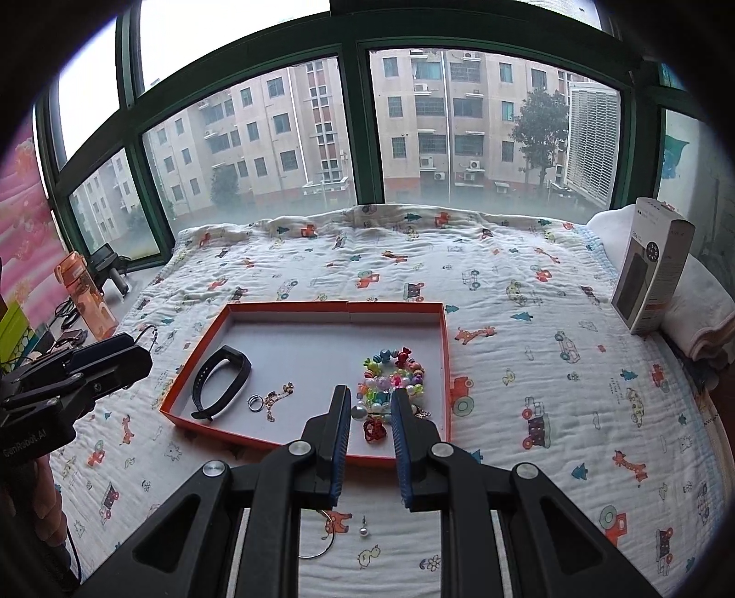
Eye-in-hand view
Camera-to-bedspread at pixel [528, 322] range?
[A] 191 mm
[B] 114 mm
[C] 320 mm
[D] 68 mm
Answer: [C] 320 mm
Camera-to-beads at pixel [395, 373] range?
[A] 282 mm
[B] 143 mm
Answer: [A] 282 mm
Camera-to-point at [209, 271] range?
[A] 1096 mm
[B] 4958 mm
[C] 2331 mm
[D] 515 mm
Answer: [D] 515 mm
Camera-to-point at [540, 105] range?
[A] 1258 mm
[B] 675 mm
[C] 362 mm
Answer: [C] 362 mm
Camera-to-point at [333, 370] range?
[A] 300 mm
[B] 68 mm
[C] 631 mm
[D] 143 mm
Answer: [A] 300 mm
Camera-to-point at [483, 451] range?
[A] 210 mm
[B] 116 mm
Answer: [A] 210 mm
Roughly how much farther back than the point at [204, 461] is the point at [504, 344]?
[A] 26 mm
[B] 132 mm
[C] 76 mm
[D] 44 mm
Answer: [C] 76 mm
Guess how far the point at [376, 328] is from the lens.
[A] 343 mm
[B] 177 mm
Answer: [A] 343 mm
